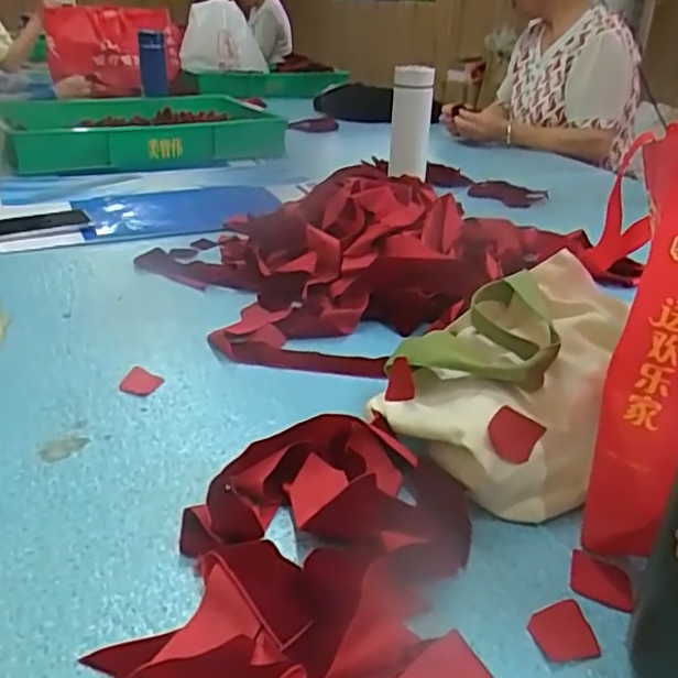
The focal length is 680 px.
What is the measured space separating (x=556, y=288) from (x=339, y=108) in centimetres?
155.2

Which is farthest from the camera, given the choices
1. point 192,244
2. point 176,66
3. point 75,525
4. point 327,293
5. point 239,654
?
point 176,66

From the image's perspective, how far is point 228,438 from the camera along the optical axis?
21.06 inches

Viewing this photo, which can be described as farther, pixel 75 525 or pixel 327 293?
pixel 327 293

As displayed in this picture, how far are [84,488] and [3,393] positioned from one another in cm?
16.8

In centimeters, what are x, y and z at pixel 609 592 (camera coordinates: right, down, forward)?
(16.1, 15.1, 40.7)

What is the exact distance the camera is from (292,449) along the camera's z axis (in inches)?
18.88

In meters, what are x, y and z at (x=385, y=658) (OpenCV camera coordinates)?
(0.023, 0.160, 0.343)

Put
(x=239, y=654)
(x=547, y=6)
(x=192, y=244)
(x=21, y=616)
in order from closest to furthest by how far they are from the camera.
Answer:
1. (x=239, y=654)
2. (x=21, y=616)
3. (x=192, y=244)
4. (x=547, y=6)

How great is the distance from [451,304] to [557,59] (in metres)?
1.145

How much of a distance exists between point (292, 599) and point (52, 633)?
13.0 centimetres

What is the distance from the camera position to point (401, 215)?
845mm

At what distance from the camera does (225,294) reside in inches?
31.61

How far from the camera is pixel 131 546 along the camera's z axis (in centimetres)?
42.7

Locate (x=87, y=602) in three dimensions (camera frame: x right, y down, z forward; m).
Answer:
(-0.142, 0.148, 0.386)

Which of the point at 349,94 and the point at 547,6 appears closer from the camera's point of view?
the point at 547,6

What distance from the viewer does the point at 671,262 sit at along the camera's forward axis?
1.233ft

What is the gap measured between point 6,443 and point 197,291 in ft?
1.079

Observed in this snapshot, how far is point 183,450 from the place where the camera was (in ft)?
1.700

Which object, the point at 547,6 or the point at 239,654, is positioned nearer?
the point at 239,654

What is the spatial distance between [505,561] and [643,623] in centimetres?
9.4

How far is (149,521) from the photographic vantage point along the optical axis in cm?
44.9

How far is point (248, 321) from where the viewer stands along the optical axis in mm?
715
